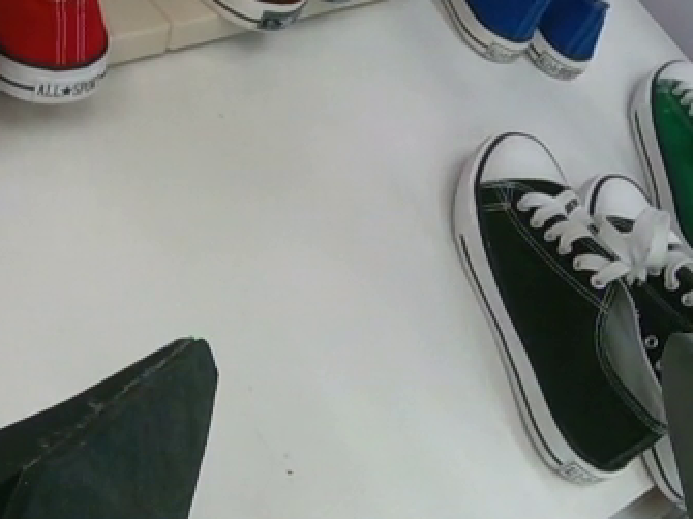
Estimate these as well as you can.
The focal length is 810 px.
### Which direction word would guide someone correctly about where the green shoe near x=689, y=123 is relative to the black shoe near x=551, y=288, left or right?
right

### If the black shoe near x=551, y=288 started tipping sideways toward the green shoe near x=689, y=123, which side of the black shoe near x=551, y=288, left or right as the camera sees it, would need a brace?
right

